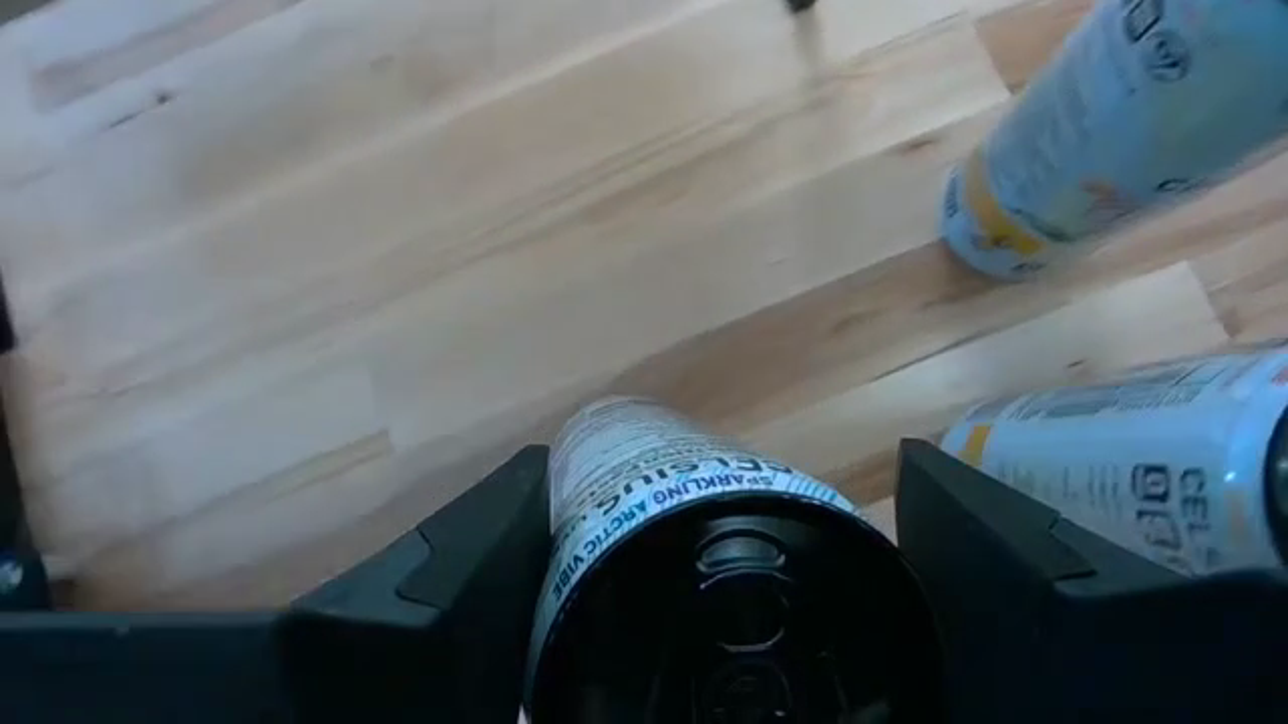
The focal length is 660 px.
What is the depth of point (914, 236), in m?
0.269
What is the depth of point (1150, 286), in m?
0.256
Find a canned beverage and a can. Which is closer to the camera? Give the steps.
Canned beverage: pixel (1148, 451), depth ≈ 13.1 cm
Can: pixel (735, 610), depth ≈ 8.2 cm
Compare the depths: 8.2 < 13.1
Closer to the camera: can
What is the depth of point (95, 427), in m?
0.296
